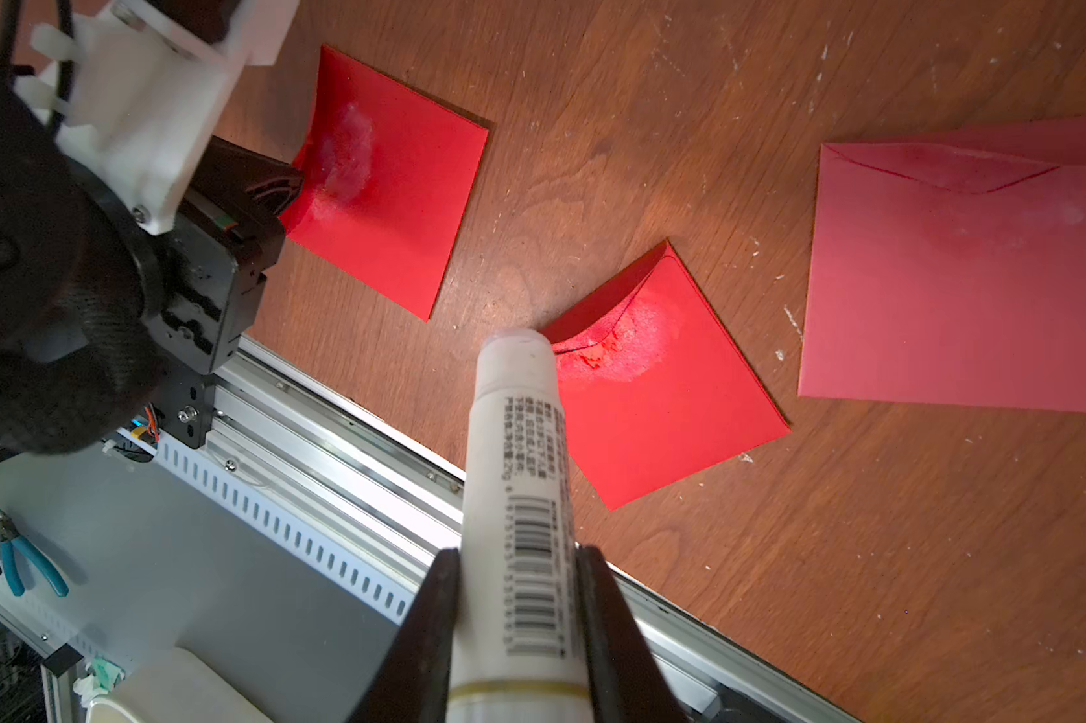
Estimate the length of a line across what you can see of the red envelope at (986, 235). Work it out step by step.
Actual size ~ 10.6 cm
Opposite edges: (977, 405), (992, 127)
Size in pixels = sqrt((992 - 977)**2 + (405 - 127)**2) = 278 px
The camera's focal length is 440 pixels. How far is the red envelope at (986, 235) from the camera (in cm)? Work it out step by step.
Depth = focal length * actual size / size in pixels = 440 * 10.6 / 278 = 16.8 cm
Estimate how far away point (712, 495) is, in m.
0.239
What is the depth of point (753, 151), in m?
0.190
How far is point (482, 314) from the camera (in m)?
0.252
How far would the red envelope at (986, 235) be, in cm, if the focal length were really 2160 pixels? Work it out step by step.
Depth = focal length * actual size / size in pixels = 2160 * 10.6 / 278 = 82.4 cm
